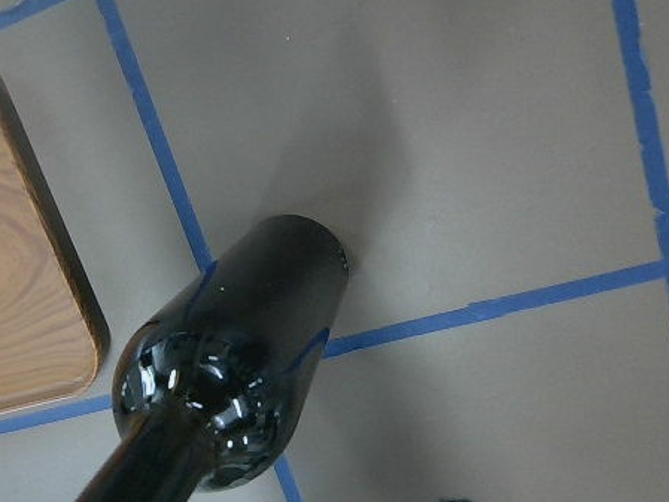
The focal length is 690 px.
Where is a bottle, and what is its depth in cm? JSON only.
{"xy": [212, 377], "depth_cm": 23.0}
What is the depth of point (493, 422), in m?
0.41
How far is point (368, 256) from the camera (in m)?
0.39
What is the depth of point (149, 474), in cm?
18.7
